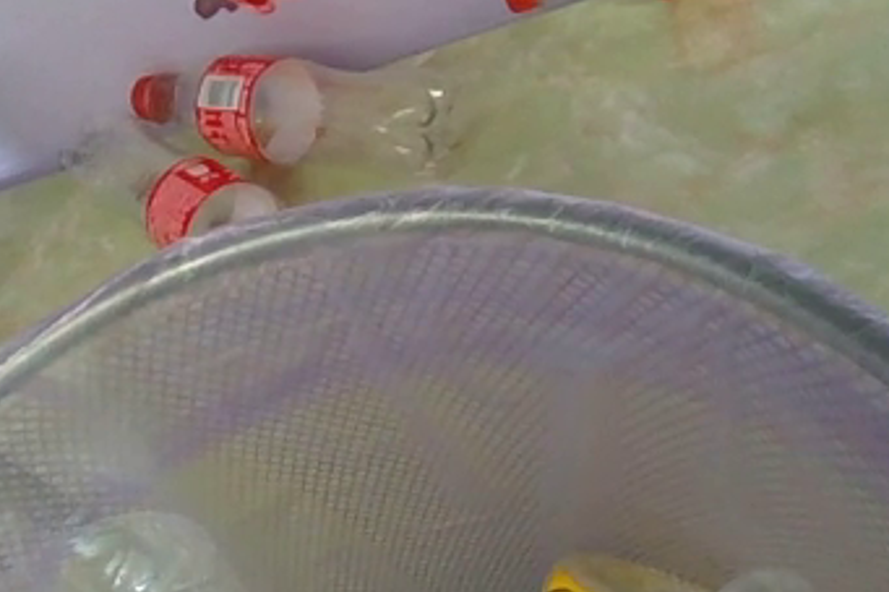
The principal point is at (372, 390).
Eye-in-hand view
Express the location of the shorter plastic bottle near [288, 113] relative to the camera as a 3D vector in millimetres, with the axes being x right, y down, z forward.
-50, -164, 602
